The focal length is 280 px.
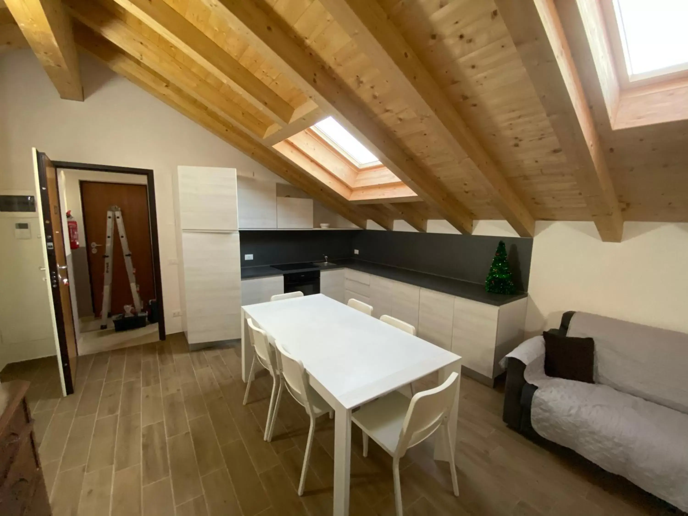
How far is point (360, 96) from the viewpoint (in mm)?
2100

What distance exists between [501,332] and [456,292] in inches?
22.4

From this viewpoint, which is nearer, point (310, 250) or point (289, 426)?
point (289, 426)

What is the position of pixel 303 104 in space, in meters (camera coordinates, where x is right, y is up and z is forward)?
(-0.35, 1.31, 2.42)

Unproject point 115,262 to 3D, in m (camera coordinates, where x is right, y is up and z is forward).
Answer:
(-3.61, -0.07, 4.46)

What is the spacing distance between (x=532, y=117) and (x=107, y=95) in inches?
164

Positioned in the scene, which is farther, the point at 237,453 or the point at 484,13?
the point at 237,453

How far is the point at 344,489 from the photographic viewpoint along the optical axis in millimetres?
1343

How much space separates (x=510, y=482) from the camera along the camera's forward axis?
1777mm

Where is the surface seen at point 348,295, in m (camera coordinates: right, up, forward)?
(0.07, -0.61, 4.58)

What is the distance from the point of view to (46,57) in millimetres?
2242

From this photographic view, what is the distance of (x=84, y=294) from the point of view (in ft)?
14.3

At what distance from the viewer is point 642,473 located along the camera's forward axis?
1574mm

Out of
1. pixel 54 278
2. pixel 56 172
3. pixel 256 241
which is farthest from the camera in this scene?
pixel 256 241

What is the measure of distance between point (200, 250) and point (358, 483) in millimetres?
2748

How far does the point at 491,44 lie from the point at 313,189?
3.04 meters

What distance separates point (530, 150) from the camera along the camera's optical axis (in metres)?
1.99

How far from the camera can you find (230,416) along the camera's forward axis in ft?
7.63

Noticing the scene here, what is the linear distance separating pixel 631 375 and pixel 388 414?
187 cm

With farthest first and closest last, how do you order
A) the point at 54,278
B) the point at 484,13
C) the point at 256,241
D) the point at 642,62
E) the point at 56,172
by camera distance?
the point at 256,241 → the point at 56,172 → the point at 54,278 → the point at 642,62 → the point at 484,13

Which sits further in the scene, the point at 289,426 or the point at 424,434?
the point at 289,426

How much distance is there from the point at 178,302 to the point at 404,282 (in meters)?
3.02

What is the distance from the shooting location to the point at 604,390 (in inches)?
79.7
